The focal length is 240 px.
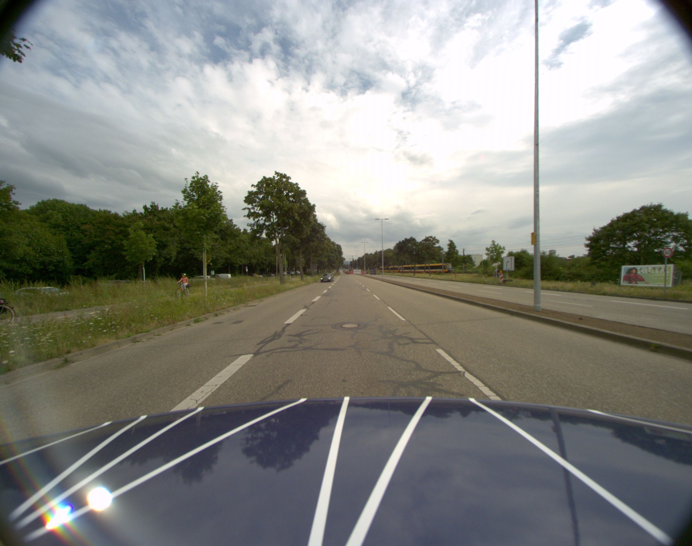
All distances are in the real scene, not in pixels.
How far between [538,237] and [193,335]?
10.8 m

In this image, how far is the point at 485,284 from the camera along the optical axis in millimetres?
31161

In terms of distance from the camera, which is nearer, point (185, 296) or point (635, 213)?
point (185, 296)

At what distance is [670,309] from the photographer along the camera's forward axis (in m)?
11.7

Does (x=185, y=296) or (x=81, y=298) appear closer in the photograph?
(x=185, y=296)

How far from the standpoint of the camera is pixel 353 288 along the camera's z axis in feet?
86.6

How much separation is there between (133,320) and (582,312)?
54.0 feet

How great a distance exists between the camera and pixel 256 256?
6970 centimetres

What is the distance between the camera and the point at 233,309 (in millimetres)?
11441

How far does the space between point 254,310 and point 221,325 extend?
2.83 m

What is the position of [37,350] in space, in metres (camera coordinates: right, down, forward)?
(-5.63, 1.36, 4.42)

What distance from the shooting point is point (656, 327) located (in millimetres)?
7302

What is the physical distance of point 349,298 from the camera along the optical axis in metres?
15.4

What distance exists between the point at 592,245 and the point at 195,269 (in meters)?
74.5

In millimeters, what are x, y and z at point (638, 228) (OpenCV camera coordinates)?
(39782, -6490, 33242)

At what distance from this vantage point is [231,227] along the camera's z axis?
5438cm

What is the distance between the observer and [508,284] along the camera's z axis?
2741 centimetres

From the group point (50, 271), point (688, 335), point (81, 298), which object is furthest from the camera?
point (50, 271)

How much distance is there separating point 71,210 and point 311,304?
86661 mm

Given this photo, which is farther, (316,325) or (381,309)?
(381,309)

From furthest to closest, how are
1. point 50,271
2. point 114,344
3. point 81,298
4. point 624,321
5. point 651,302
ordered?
point 50,271
point 651,302
point 81,298
point 624,321
point 114,344

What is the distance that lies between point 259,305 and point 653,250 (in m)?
48.2

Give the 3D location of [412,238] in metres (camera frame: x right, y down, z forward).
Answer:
(17.74, -10.17, 65.81)
